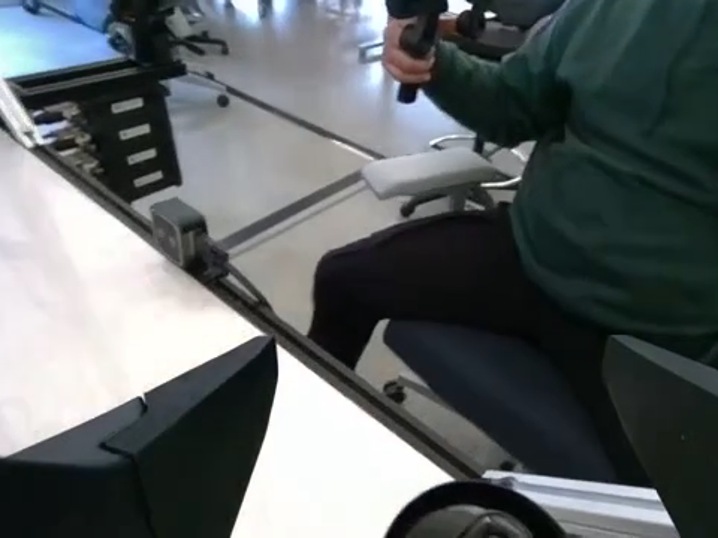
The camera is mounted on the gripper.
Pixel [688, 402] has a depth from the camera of 0.076 m.
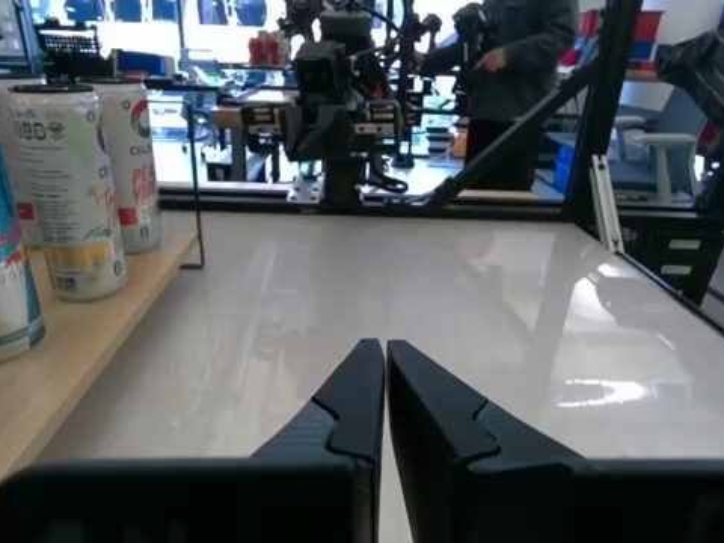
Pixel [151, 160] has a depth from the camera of 0.442 m.
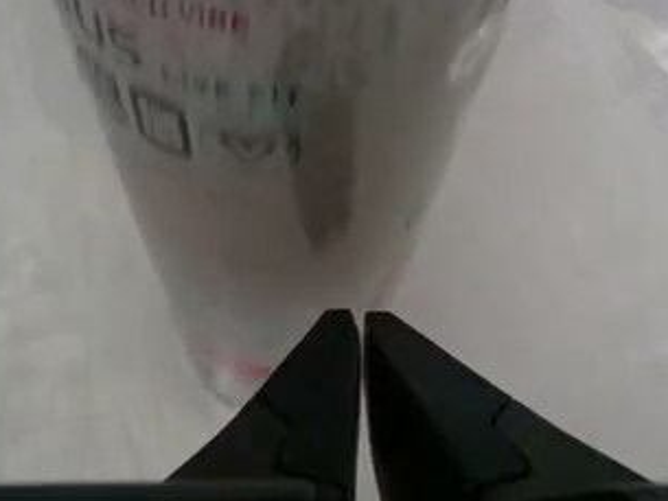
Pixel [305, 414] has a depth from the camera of 0.072 m.
